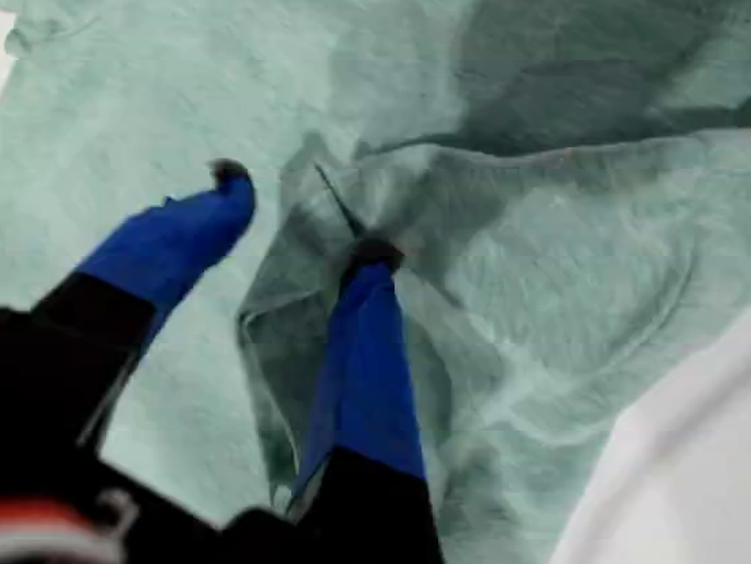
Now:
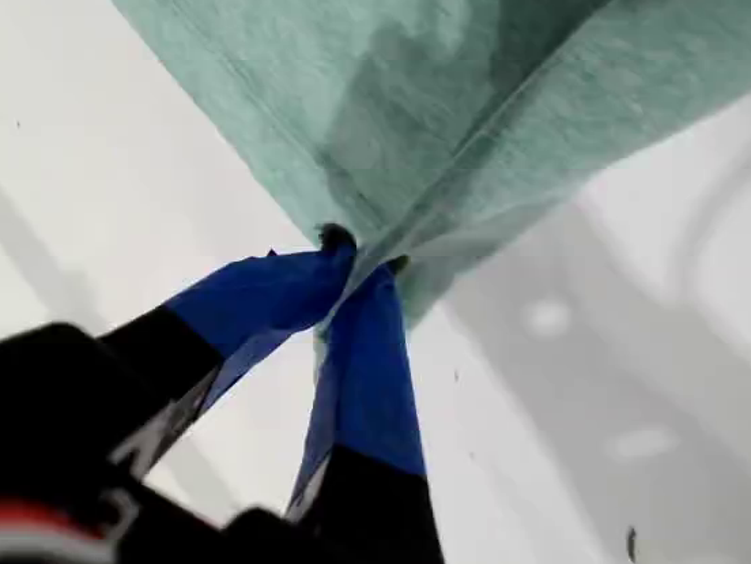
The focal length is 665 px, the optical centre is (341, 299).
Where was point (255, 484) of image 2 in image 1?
out of view
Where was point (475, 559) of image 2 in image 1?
out of view
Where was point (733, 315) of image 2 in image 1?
out of view
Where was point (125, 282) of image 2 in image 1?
out of view
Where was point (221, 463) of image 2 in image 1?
out of view
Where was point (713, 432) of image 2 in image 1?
out of view
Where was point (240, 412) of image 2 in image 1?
out of view
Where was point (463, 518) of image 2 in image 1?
out of view
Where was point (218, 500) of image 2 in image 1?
out of view
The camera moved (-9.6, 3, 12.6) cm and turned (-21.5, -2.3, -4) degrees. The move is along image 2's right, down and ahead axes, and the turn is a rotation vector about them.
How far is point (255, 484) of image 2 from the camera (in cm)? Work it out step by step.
In image 1: out of view, so can't triangulate
Depth ≈ 29.4 cm
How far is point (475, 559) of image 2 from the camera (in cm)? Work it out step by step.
In image 1: out of view, so can't triangulate
Depth ≈ 23.7 cm
